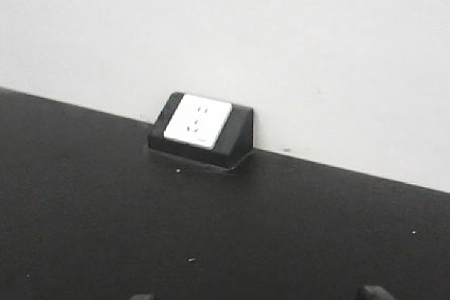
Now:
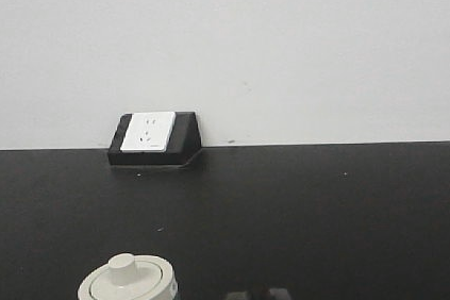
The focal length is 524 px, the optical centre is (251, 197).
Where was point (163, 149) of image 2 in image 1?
[210, 147]
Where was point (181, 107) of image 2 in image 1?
[239, 100]
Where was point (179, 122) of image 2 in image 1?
[233, 119]
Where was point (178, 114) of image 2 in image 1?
[234, 107]
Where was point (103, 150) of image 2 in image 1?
[144, 125]
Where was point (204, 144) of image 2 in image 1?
[256, 145]
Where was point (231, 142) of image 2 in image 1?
[287, 150]
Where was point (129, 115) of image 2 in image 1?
[180, 95]
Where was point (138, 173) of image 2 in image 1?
[178, 169]
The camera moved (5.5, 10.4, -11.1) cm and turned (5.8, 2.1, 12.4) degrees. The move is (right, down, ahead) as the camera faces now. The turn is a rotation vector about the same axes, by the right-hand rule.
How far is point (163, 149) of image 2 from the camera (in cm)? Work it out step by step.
Same point in image 1: (210, 147)
Lens distortion: small
Without the rotation = (210, 147) rotated by (-5.8, -2.1, -12.4) degrees = (187, 212)
Parallax in y = 212 - 149 = 63 px
Pixels from centre = 212 - 197 = 15 px
Depth = (focal length * move down - pixels from centre * move ahead) / parallax = (524 * 10.4 - 15 * (-11.1)) / 63 = (5449.6 - (-166.5)) / 63 = 5616.1 / 63 = 89.1 cm
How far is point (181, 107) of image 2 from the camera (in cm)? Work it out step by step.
Same point in image 1: (239, 100)
Lens distortion: small
Without the rotation = (239, 100) rotated by (-5.8, -2.1, -12.4) degrees = (206, 160)
Parallax in y = 160 - 107 = 53 px
Pixels from centre = 160 - 197 = -37 px
Depth = (focal length * move down - pixels from centre * move ahead) / parallax = (524 * 10.4 - (-37) * (-11.1)) / 53 = (5449.6 - 410.7) / 53 = 5038.9 / 53 = 95.1 cm
